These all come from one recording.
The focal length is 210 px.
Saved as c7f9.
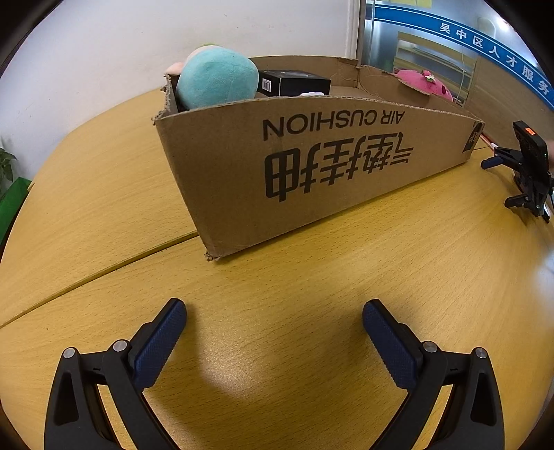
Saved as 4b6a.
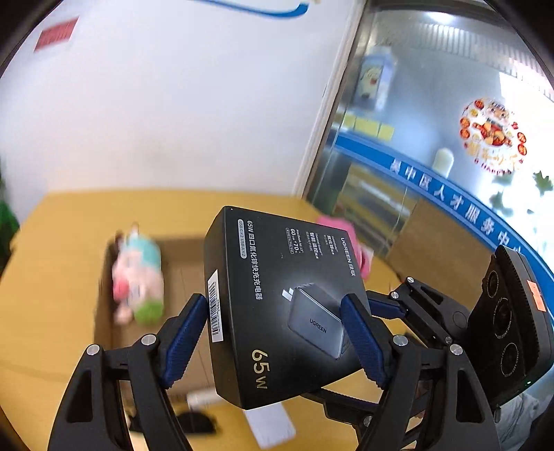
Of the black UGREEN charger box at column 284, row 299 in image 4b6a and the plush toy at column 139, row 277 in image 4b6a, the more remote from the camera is the plush toy.
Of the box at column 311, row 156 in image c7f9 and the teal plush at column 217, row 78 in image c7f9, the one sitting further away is the teal plush.
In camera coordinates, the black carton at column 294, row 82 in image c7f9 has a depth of 251mm.
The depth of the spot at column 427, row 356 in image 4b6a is 68mm.
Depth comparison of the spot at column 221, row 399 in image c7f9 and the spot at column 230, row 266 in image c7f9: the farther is the spot at column 230, row 266 in image c7f9.
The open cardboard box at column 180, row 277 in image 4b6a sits 463mm from the camera.
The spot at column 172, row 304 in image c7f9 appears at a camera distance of 95mm.
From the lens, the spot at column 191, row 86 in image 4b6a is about 636mm away.
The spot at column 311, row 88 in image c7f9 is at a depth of 265mm.
